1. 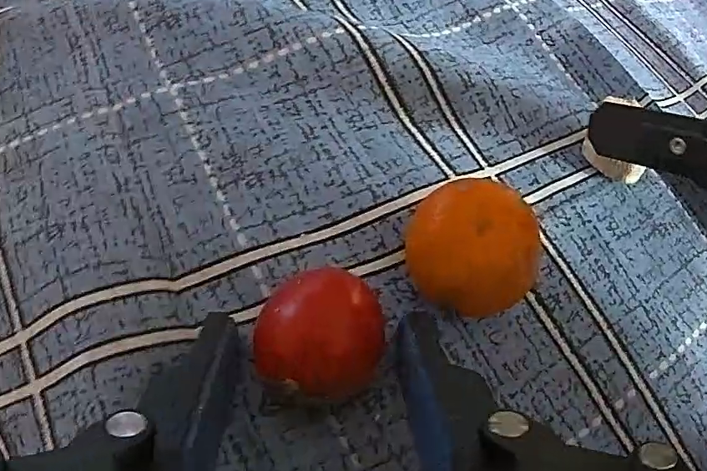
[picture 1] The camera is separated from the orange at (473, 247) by twelve centimetres.
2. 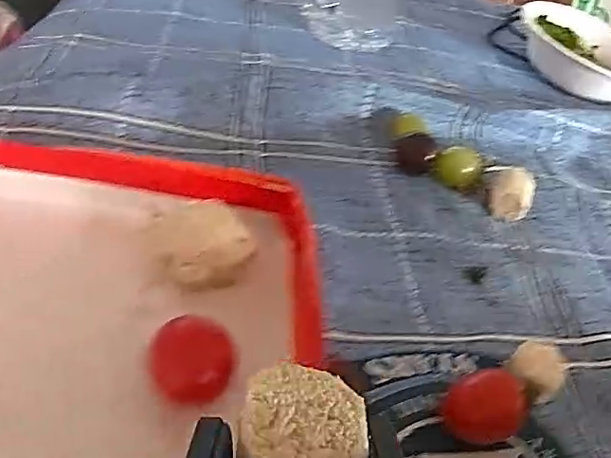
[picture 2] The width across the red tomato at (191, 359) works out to three centimetres.
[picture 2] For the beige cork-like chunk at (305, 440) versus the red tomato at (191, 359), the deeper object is the red tomato.
